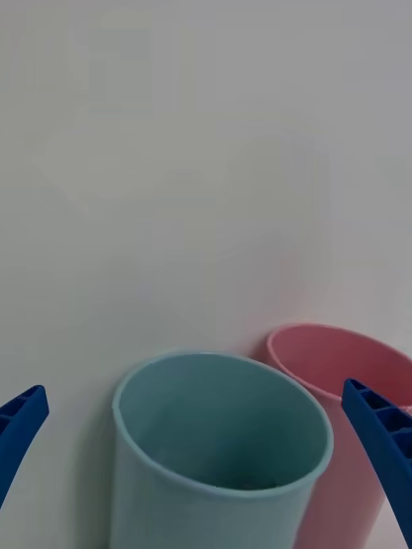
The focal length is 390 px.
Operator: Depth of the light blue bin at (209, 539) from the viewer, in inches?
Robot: 9.3
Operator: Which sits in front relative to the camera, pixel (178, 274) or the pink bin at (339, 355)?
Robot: pixel (178, 274)
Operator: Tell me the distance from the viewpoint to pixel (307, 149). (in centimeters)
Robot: 38.4
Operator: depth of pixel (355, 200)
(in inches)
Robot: 18.2
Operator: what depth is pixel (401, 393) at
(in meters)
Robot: 0.414
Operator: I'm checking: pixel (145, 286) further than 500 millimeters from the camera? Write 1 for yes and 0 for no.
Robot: 0
